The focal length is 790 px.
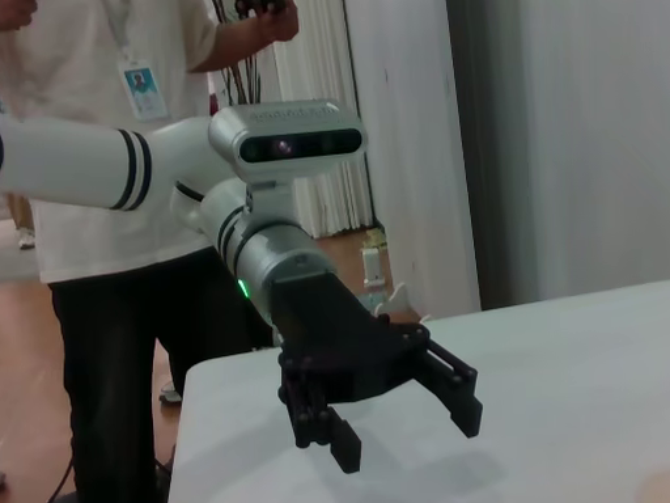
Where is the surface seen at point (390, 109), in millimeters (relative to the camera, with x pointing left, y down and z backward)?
(-173, -442, -2470)

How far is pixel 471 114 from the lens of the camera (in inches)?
76.39

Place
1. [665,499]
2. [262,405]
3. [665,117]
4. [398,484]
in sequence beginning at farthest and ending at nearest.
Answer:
[665,117]
[262,405]
[398,484]
[665,499]

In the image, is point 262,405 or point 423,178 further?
point 423,178

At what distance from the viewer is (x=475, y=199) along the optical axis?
2011 mm

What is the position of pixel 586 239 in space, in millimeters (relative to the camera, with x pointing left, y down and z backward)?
(-446, -22, -1391)

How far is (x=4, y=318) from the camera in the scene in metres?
3.409

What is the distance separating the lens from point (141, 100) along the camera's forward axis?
47.75 inches

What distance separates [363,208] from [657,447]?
10.984 feet

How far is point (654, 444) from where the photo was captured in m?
0.627

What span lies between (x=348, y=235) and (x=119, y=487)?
104.94 inches

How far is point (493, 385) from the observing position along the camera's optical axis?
0.757m

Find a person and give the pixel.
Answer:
(87, 77)

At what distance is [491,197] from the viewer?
1.880m

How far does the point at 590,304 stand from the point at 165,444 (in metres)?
1.550

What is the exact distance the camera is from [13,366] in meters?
2.888

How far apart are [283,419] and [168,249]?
1.969ft

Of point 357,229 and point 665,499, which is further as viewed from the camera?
point 357,229
